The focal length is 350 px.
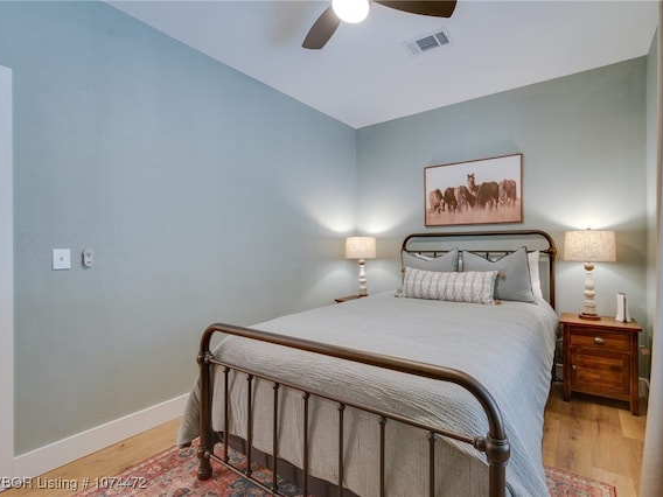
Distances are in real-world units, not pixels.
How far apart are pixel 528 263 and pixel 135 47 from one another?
3.29 meters

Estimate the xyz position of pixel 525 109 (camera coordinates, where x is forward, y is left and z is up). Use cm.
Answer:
(318, -181, 129)

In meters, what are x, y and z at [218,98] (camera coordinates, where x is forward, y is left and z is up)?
(2.79, 0.89, 1.20)

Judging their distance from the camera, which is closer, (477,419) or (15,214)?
(477,419)

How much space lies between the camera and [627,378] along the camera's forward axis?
7.74 feet

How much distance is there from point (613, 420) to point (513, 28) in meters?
2.72

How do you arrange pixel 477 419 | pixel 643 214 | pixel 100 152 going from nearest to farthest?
1. pixel 477 419
2. pixel 100 152
3. pixel 643 214

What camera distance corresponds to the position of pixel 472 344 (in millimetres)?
1537

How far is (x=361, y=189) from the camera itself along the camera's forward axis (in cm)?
429

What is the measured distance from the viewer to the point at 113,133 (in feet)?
7.16

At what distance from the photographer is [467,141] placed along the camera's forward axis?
3496 millimetres

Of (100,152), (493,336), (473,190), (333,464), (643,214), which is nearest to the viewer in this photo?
(333,464)

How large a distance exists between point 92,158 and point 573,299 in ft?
12.3

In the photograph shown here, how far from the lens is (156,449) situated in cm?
208

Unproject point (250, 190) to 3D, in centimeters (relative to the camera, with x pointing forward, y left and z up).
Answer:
(303, 70, 50)

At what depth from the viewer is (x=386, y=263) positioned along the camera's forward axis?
4.07 meters

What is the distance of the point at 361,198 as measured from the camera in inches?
169

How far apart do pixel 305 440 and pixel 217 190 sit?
204 centimetres

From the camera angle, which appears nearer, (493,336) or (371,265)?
(493,336)

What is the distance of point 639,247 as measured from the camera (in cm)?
269

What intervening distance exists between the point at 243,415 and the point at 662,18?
2.36 m

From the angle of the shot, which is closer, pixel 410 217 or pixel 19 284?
pixel 19 284

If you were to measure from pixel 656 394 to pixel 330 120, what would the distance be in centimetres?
358
